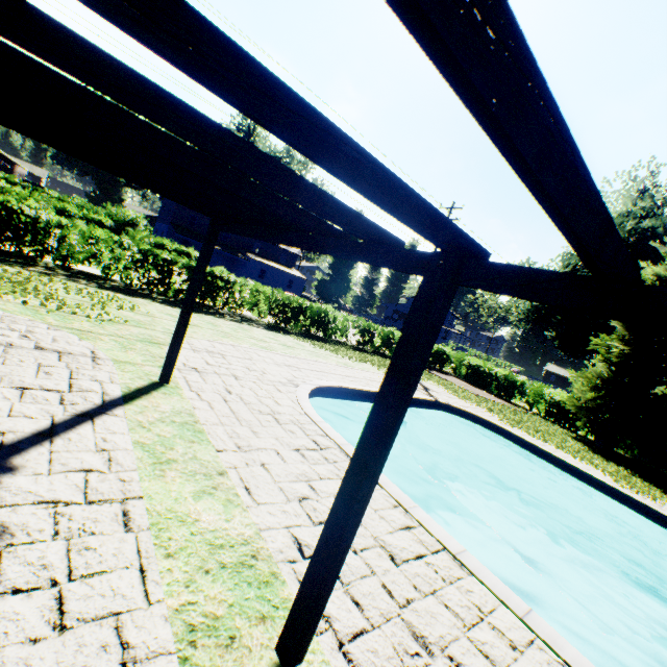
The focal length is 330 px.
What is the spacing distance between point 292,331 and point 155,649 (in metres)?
15.6

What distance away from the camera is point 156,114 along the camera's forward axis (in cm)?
166

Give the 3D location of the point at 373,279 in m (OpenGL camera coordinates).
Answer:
(8.29, 11.09, -68.94)

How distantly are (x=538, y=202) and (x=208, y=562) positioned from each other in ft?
11.5

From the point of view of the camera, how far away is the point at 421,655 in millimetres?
2799

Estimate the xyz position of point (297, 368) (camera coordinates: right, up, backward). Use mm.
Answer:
(-1137, -1104, -10547)

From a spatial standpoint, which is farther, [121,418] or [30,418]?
[121,418]

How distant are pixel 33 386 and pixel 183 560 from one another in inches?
134

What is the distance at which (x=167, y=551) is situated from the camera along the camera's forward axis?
286 centimetres

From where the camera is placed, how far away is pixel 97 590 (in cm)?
237

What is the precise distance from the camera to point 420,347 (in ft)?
6.81

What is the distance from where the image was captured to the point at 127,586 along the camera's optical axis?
247 cm

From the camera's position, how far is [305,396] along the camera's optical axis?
805cm

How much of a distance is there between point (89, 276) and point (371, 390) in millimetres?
11165

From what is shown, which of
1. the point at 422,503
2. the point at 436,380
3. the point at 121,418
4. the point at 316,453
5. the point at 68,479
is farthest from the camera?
the point at 436,380

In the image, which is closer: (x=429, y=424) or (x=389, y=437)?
(x=389, y=437)

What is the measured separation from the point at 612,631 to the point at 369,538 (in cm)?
894

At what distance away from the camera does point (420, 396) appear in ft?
43.3

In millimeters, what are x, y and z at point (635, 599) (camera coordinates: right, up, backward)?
(8856, -7816, -9789)

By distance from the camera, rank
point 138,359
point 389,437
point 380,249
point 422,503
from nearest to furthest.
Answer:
point 389,437
point 380,249
point 138,359
point 422,503

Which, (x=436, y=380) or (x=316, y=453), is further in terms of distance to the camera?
(x=436, y=380)

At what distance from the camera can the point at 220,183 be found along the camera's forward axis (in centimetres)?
265

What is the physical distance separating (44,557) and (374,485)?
8.19 ft
